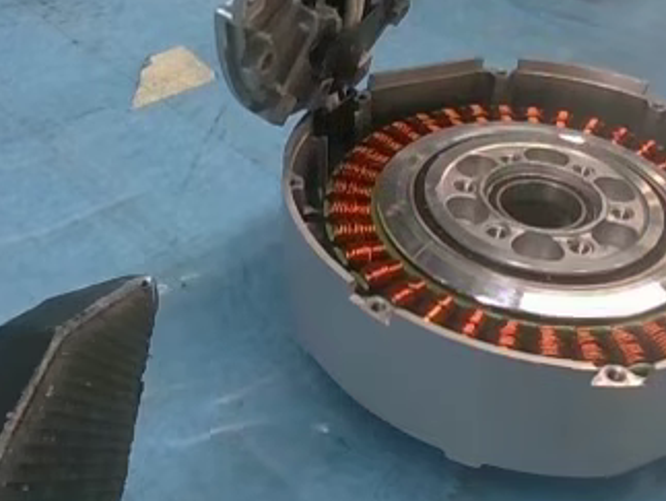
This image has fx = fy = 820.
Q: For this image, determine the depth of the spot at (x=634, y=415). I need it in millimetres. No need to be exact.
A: 113
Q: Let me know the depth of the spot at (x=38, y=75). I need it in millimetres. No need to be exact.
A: 237
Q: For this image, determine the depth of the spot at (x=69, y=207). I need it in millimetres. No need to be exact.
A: 188
